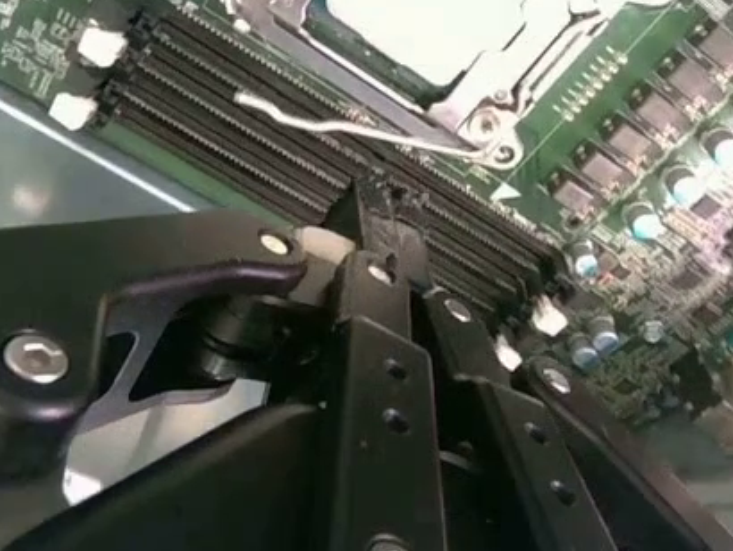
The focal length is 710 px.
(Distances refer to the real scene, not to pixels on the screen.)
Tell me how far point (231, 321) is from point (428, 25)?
101 mm

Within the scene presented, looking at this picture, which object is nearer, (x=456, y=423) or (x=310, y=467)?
(x=310, y=467)

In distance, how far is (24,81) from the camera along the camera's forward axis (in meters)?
0.191

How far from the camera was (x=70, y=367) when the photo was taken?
0.229ft

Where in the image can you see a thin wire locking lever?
(340, 122)

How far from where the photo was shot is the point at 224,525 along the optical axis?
2.65 inches

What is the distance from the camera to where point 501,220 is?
21.3 centimetres

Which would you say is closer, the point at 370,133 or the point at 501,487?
the point at 501,487

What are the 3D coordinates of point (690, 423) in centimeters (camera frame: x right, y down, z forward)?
(10.7, 4.9, 24.1)

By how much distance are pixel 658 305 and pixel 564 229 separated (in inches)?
1.75

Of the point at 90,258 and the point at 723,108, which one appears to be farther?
the point at 723,108

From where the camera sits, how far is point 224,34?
182 mm

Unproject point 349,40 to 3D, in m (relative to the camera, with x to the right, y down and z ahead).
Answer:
(-0.004, -0.060, 0.179)

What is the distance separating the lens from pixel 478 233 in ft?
0.707

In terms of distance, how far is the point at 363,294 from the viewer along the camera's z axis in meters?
0.113

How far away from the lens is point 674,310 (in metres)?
0.233

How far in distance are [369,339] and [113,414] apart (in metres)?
0.035

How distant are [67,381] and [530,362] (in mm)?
78
